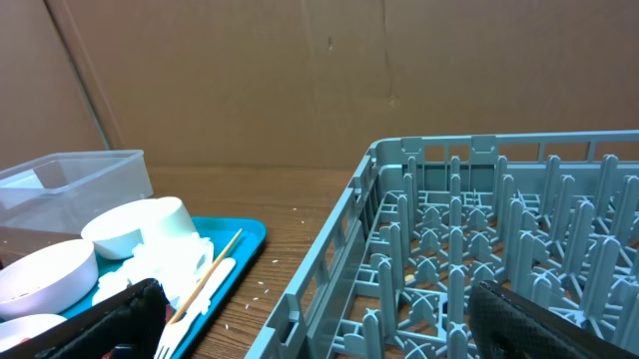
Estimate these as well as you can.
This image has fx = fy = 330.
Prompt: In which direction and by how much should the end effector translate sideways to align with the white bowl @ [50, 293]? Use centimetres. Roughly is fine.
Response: Left 30 cm

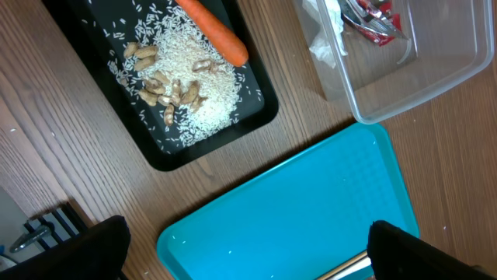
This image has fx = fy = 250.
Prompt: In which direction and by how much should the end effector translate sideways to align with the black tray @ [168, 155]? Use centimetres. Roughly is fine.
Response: Left 12 cm

